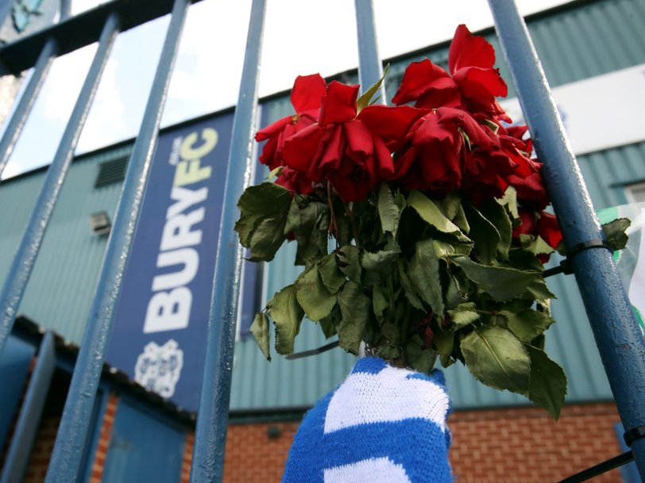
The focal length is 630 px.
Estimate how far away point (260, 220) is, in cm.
54.6
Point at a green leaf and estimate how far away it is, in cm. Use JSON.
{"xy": [504, 281], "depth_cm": 40.7}
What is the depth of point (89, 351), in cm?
58.5
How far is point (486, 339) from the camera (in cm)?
43.3
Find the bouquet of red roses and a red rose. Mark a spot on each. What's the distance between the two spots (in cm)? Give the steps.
Bouquet of red roses: pixel (412, 226), depth ≈ 49.1 cm
Red rose: pixel (348, 143), depth ≈ 46.9 cm
Difference in the image plane ≈ 8.1 cm
Depth difference = 49.1 − 46.9 = 2.2 cm
Total distance = √(difference in the image plane² + depth difference²) = √(8.1² + 2.2²) = 8.4 cm
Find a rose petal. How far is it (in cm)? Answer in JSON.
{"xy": [420, 81], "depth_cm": 51.3}
